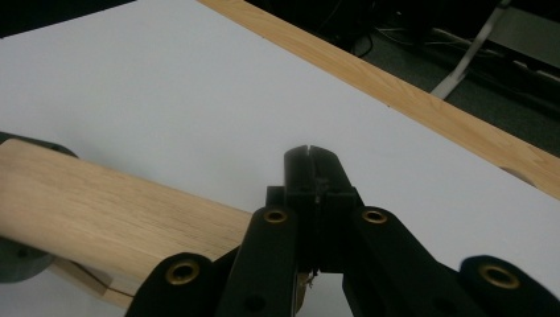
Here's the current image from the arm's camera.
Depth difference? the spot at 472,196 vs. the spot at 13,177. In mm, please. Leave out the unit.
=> 162
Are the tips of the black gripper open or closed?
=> The gripper's tips are closed together.
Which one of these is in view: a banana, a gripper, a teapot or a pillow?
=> Gripper
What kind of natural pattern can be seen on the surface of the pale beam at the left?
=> Grain
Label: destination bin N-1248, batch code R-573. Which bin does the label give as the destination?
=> Bin N-1248
